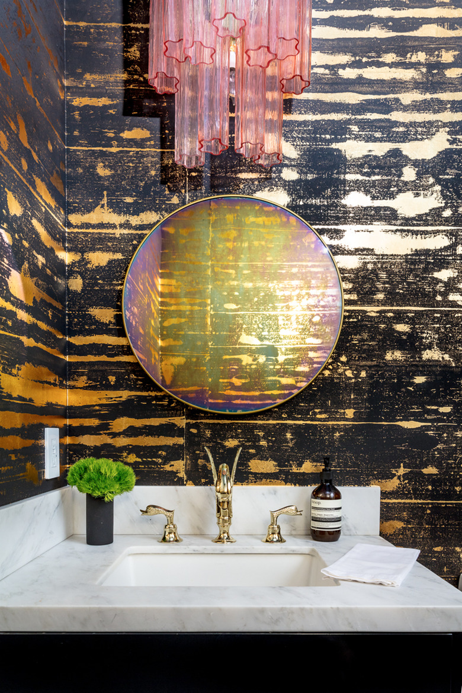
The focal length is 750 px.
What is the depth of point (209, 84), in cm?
171.5
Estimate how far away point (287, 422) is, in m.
1.903
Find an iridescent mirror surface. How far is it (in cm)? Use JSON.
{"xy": [233, 304], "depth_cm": 190.1}
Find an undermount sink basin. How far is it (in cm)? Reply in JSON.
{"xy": [217, 570], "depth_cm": 173.0}
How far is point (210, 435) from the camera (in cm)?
189.9
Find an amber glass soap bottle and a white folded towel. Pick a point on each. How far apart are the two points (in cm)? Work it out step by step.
Amber glass soap bottle: at (326, 508), depth: about 176.8 cm
White folded towel: at (374, 565), depth: about 155.0 cm
Offset across the image: about 10.2 cm
Depth offset = 176.8 - 155.0 = 21.8 cm
Straight-line distance = sqrt(offset across the image^2 + depth offset^2) = sqrt(10.2^2 + 21.8^2) = 24.1 cm
